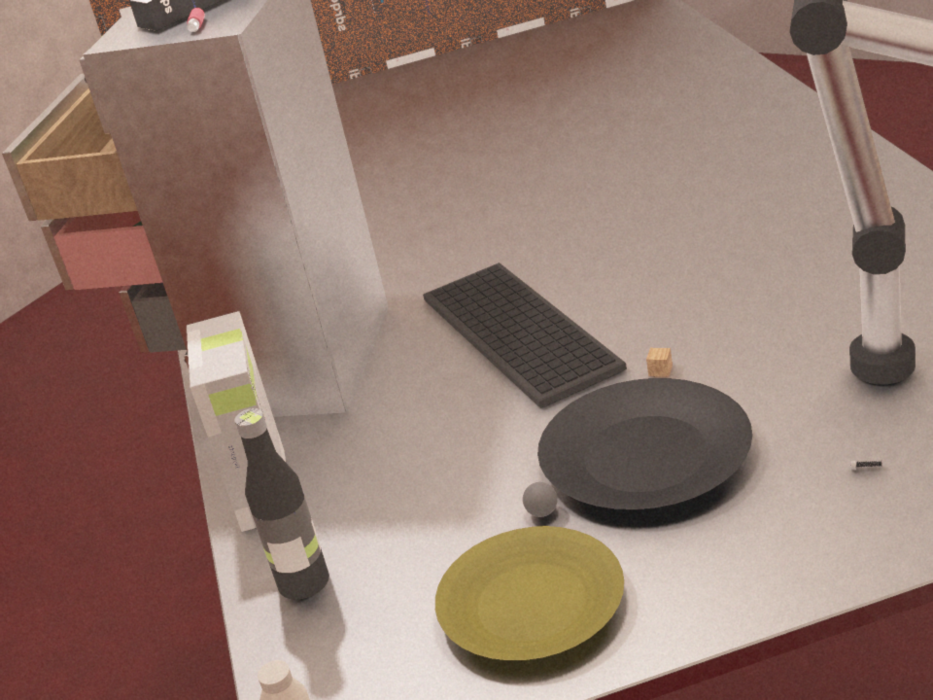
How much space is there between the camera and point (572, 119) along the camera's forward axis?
8.173ft

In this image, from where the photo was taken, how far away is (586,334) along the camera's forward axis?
1852 mm

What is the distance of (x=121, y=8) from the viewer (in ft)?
8.812

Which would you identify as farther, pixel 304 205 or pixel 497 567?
pixel 304 205

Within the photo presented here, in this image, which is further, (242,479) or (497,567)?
(242,479)

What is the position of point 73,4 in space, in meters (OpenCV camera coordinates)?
(-1.088, -0.956, 3.809)

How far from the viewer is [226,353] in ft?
5.208

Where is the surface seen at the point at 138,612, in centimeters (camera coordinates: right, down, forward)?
(-63.4, 50.8, 266.1)

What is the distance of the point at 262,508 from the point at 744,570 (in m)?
0.512

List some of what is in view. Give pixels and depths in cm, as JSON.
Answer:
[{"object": "bottle", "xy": [280, 512], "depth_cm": 146.8}, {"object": "plate", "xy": [644, 443], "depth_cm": 164.5}]

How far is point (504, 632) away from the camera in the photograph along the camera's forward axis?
1.423 metres

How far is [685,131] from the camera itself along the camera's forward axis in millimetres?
2358

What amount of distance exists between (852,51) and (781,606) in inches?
125.27

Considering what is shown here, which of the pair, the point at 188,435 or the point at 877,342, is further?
the point at 188,435

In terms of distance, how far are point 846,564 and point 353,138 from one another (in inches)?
57.89

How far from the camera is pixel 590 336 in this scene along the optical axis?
72.66 inches

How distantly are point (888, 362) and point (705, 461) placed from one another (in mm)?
258

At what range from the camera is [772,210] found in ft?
6.795
